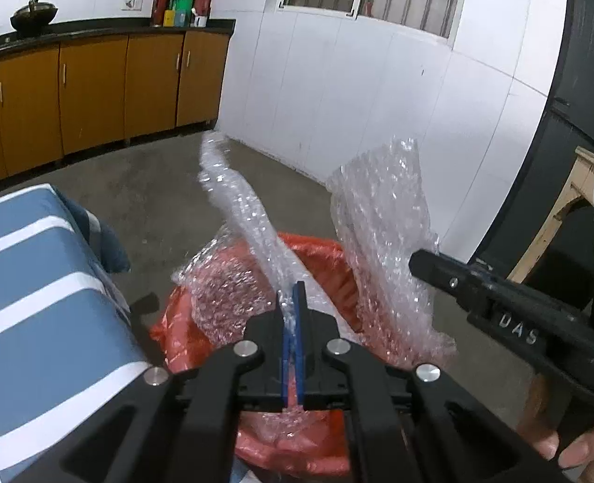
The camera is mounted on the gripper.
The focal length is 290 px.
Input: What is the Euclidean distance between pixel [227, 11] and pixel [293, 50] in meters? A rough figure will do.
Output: Roughly 0.71 meters in a straight line.
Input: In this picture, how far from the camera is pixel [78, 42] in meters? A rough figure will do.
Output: The depth is 0.86 meters.
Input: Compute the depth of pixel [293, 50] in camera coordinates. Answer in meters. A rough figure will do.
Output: Roughly 1.38 meters.
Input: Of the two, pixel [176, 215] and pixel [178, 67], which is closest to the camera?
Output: Pixel [176, 215], by the look of it.
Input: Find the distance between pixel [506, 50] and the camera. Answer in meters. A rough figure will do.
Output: 0.76 meters, roughly.
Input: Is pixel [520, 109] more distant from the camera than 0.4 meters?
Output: Yes.
